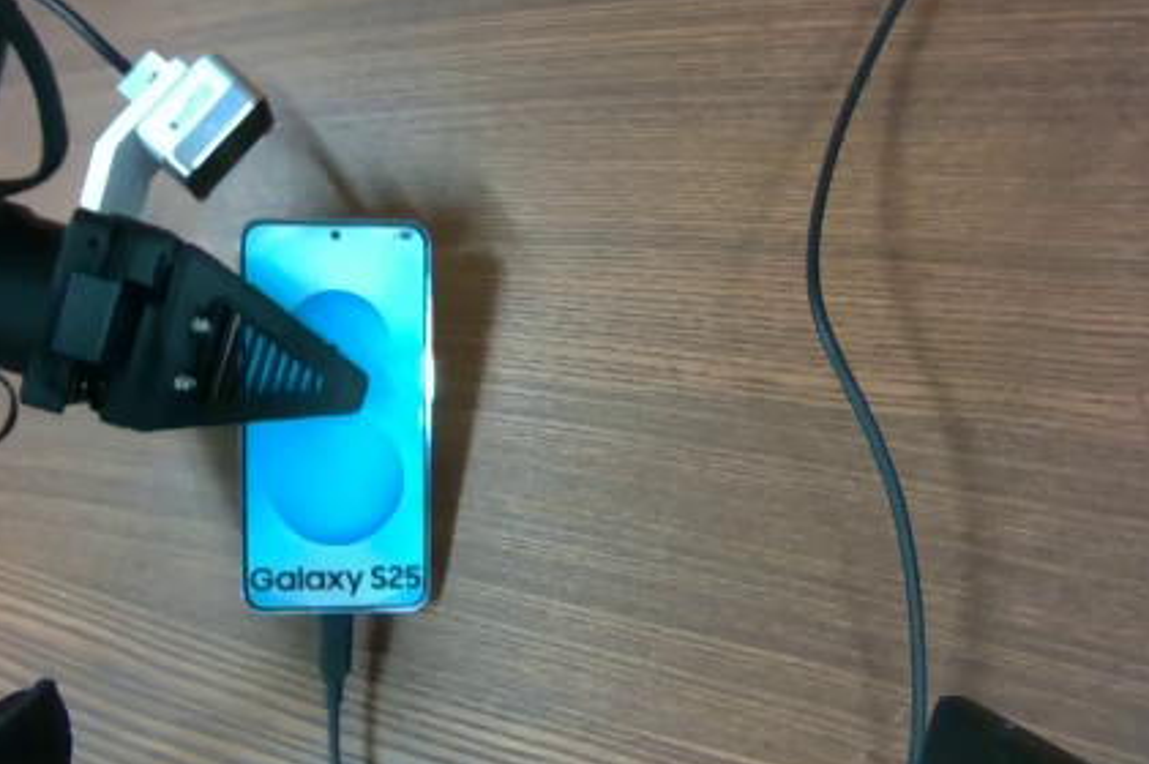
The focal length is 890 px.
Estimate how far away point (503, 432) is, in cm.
33.9
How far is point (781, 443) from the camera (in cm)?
29.8
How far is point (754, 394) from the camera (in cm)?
30.4
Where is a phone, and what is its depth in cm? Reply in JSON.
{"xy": [334, 470], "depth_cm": 32.1}
